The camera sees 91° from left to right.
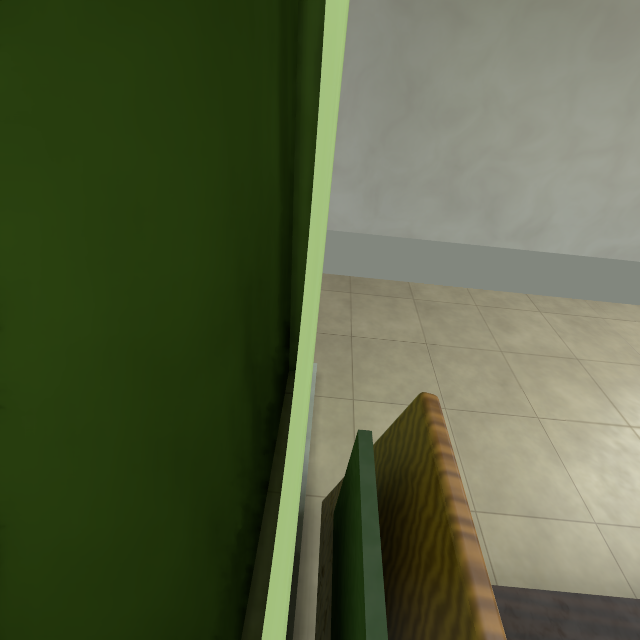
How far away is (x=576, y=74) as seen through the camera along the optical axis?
2294mm

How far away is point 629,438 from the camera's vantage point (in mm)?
1551

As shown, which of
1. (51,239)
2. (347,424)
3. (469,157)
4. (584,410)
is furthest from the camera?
(469,157)

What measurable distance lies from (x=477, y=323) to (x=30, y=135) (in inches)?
93.73

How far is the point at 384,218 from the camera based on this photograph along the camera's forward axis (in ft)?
10.046

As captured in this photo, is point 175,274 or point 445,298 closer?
point 175,274

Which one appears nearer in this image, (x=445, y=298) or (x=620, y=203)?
(x=445, y=298)

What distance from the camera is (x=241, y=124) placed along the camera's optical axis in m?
0.426

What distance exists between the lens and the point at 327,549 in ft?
3.087

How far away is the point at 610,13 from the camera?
208.6 centimetres

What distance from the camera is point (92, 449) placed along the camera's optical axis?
19.3cm

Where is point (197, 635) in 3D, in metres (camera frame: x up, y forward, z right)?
(-0.467, 0.460, -0.181)

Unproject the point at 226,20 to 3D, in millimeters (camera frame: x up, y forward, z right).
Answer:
(325, 337, -101)

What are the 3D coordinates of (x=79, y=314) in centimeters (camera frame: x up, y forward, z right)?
(0.3, 17.1, -13.3)

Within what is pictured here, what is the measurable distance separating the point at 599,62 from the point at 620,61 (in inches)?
5.60

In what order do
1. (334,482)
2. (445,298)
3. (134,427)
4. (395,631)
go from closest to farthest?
(134,427) → (395,631) → (334,482) → (445,298)

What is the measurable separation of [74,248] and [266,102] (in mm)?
531

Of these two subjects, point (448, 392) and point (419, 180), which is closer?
point (448, 392)

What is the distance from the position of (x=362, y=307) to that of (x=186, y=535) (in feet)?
6.311

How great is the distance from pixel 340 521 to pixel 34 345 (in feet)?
2.776

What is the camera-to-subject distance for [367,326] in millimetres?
2051

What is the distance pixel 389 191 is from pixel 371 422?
2.230m

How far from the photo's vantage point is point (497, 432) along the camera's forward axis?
1.516 m
